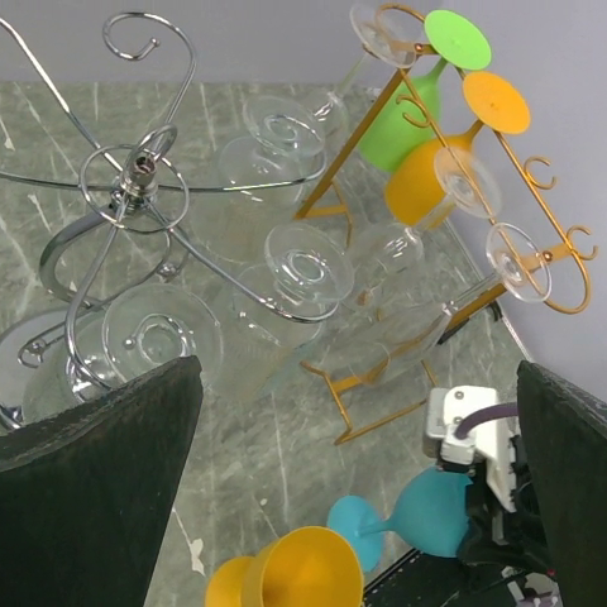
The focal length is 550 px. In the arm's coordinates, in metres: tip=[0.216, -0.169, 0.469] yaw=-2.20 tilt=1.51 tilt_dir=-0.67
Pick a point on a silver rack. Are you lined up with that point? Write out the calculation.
Silver rack: at (138, 177)
Going straight down, the gripper lands at: (97, 580)
Error right in the image ≈ -0.072 m, ignoring height (the point only appears right of the landing spot because of the viewpoint)
Error up in the image ≈ 0.144 m
Image right, in the arm's axes = (cos(yaw), sin(yaw)) = (cos(-2.20), sin(-2.20)) = (-0.589, -0.808)
Image up, in the arm's axes = (-sin(yaw), cos(yaw)) = (0.808, -0.589)
Move = error right × image right + error up × image up = -0.072 × (-0.589, -0.808) + 0.144 × (0.808, -0.589) = (0.159, -0.027) m
Target = tip + move = (0.216, -0.169) + (0.159, -0.027) = (0.375, -0.196) m
Length of the move = √(0.159² + (-0.027)²) = 0.161 m
Lined up (within 0.02 m)? 0.161 ≥ 0.02, so no
